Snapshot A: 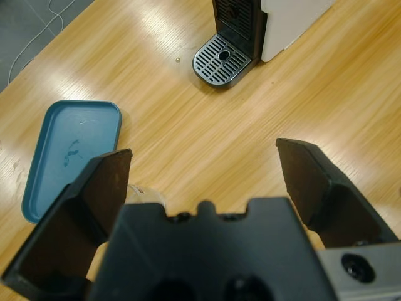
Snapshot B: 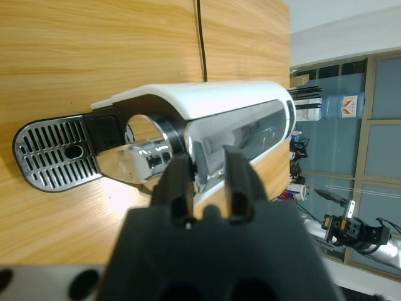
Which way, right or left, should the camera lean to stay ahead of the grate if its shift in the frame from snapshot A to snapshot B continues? Left
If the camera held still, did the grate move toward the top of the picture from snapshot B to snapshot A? Yes
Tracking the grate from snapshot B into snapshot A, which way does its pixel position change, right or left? Right
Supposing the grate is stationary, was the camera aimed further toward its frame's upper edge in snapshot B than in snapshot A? Yes
